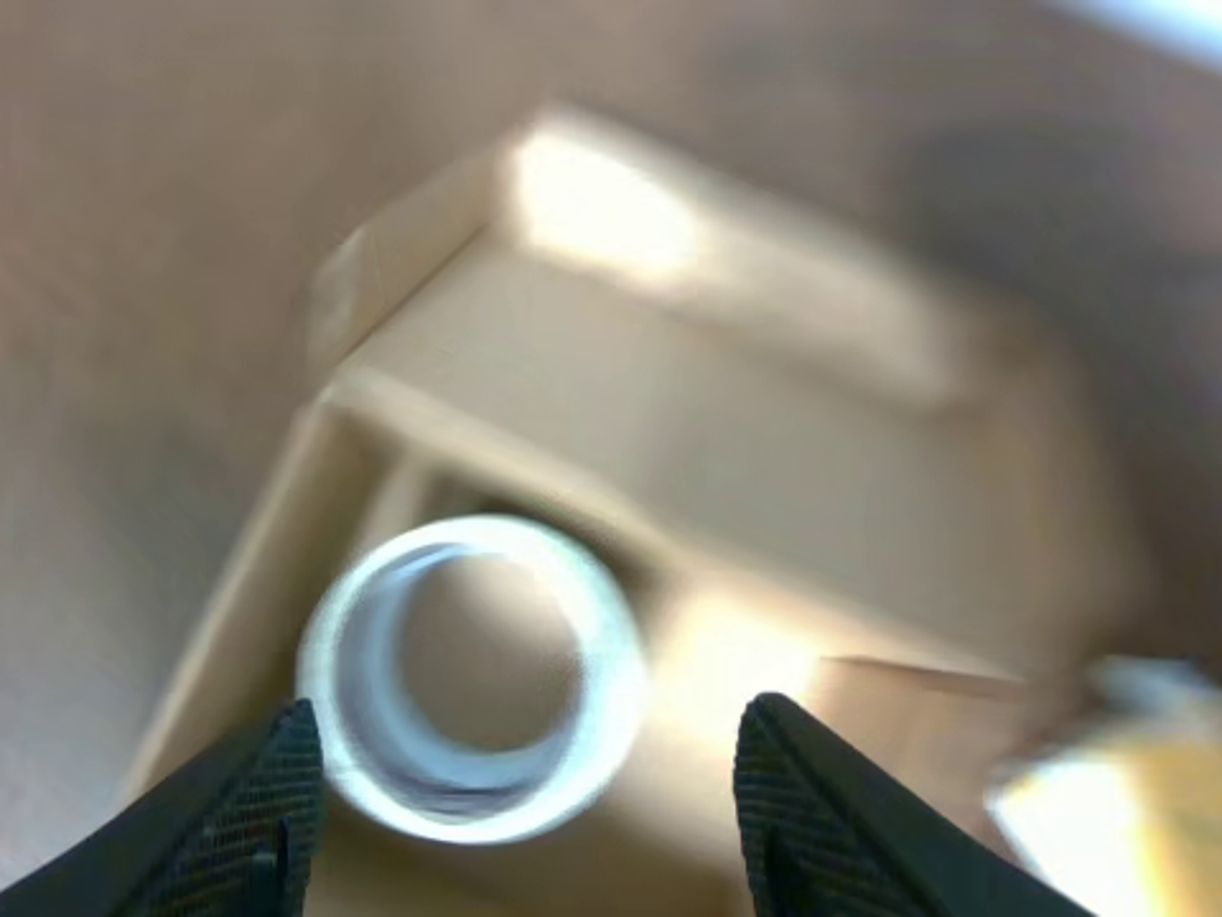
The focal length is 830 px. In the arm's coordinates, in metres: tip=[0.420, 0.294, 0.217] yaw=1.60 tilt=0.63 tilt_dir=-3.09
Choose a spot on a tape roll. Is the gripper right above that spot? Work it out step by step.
Tape roll: at (459, 793)
Going straight down, the gripper lands at: (538, 666)
Error right in the image ≈ -0.024 m
Error up in the image ≈ -0.036 m
Image right, in the arm's axes = (cos(yaw), sin(yaw)) = (cos(1.60), sin(1.60)) = (-0.029, 1.000)
Image up, in the arm's axes = (-sin(yaw), cos(yaw)) = (-1.000, -0.029)
Move = error right × image right + error up × image up = -0.024 × (-0.029, 1.000) + (-0.036) × (-1.000, -0.029) = (0.037, -0.023) m
Target = tip + move = (0.420, 0.294) + (0.037, -0.023) = (0.457, 0.271) m
Distance to move = √(0.037² + (-0.023)²) = 0.044 m
Lined up (within 0.02 m)? 0.044 ≥ 0.02, so no
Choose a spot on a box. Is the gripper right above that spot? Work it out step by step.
Box: at (632, 360)
Going straight down, the gripper lands at: (538, 666)
Error right in the image ≈ 0.032 m
Error up in the image ≈ 0.104 m
Image right, in the arm's axes = (cos(yaw), sin(yaw)) = (cos(1.60), sin(1.60)) = (-0.029, 1.000)
Image up, in the arm's axes = (-sin(yaw), cos(yaw)) = (-1.000, -0.029)
Move = error right × image right + error up × image up = 0.032 × (-0.029, 1.000) + 0.104 × (-1.000, -0.029) = (-0.105, 0.029) m
Target = tip + move = (0.420, 0.294) + (-0.105, 0.029) = (0.315, 0.323) m
Distance to move = √((-0.105)² + 0.029²) = 0.109 m
Lined up (within 0.02 m)? 0.109 ≥ 0.02, so no
